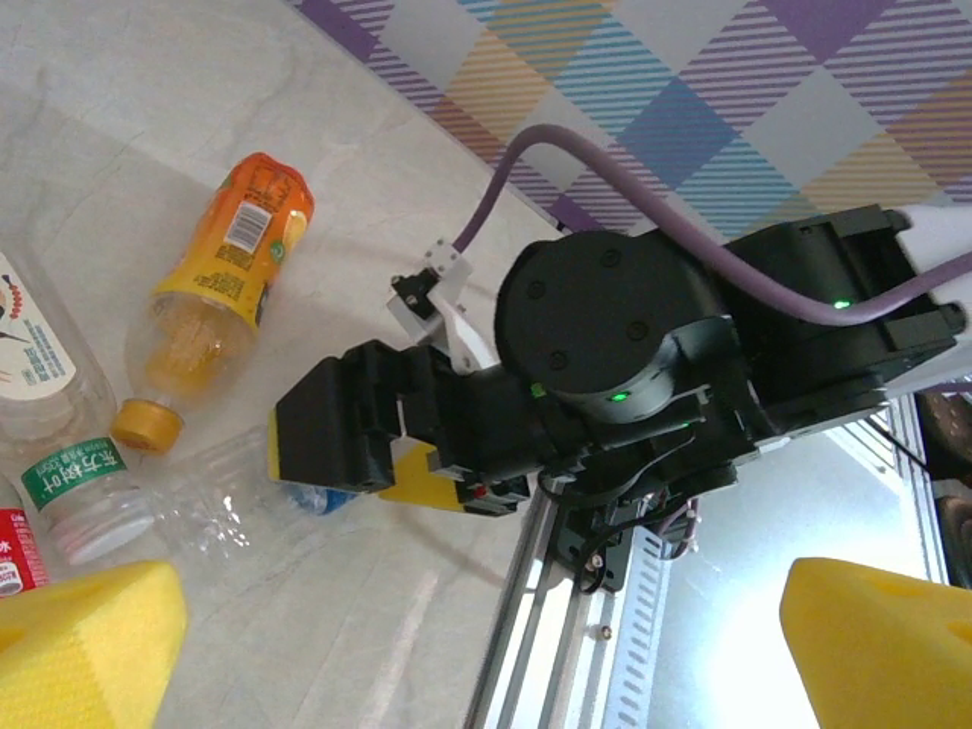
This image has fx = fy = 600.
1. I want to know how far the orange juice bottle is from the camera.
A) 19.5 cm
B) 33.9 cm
B
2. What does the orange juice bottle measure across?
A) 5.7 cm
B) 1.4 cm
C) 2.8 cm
A
